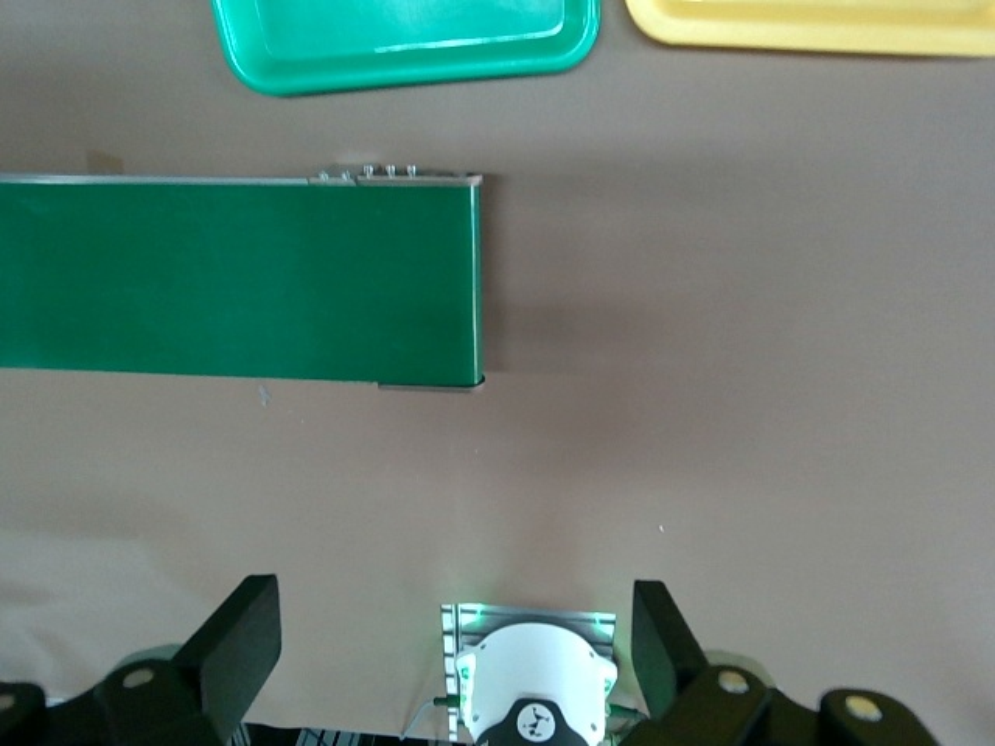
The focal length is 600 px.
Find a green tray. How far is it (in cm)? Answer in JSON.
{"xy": [288, 47], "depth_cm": 42.1}
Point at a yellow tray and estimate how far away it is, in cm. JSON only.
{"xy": [865, 27], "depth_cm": 37.2}
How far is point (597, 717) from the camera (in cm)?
63.2
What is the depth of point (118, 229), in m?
0.423
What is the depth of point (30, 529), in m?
0.681
